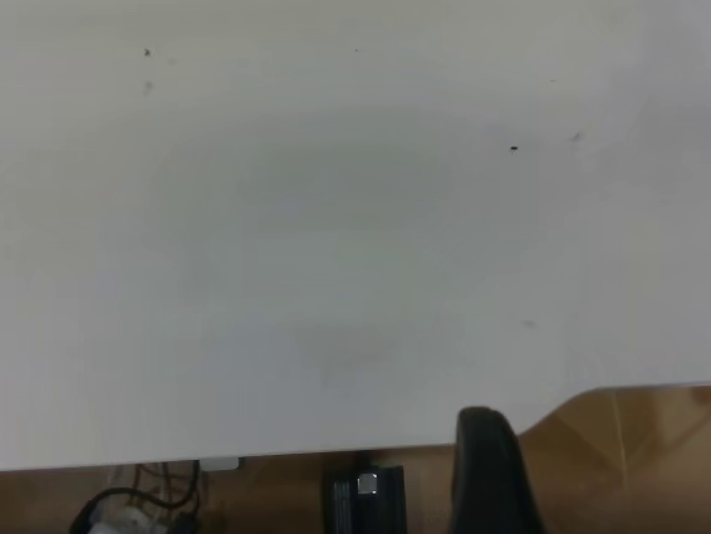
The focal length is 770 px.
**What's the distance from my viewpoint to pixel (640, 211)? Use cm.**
42.3 centimetres.

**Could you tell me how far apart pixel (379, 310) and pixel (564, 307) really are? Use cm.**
9.8 centimetres.

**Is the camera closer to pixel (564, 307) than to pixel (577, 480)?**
Yes.

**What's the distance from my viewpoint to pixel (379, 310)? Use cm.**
40.8 centimetres.

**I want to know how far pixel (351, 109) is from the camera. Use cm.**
43.5 centimetres.

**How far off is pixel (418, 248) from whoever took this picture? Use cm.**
41.6 centimetres.

